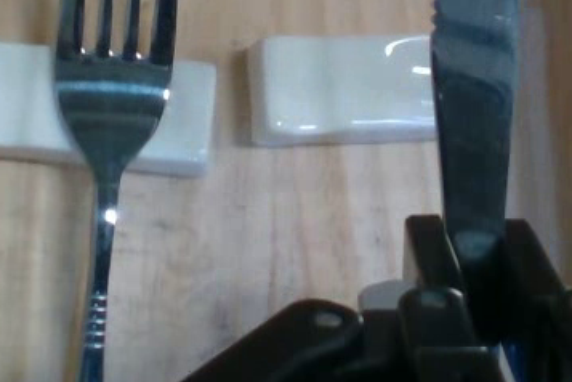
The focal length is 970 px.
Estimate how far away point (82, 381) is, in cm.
26.1
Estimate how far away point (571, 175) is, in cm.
30.9
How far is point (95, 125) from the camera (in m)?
0.27
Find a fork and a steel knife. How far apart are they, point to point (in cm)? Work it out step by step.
Fork: at (109, 101), depth ≈ 27.1 cm
Steel knife: at (479, 37), depth ≈ 17.0 cm
Gap in the image plane ≈ 8.5 cm
Depth gap = 27.1 - 17.0 = 10.1 cm
Distance = sqrt(gap in the image plane^2 + depth gap^2) = sqrt(8.5^2 + 10.1^2) = 13.2 cm
